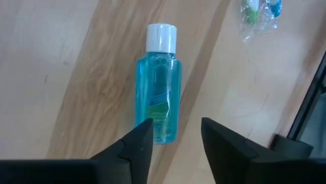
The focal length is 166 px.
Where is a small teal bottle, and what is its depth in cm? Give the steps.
Location: (158, 87)
Opposite edges: (156, 143), (160, 23)
Apparent size = √((160 − 156)² + (143 − 23)²) = 120 px
Real size ≈ 9.0 cm
Depth = focal length × real size / apparent size = 166 × 9.0 / 120 = 12.4 cm
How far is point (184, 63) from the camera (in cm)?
14.5
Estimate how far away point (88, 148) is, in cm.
13.6
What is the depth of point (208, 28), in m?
0.145
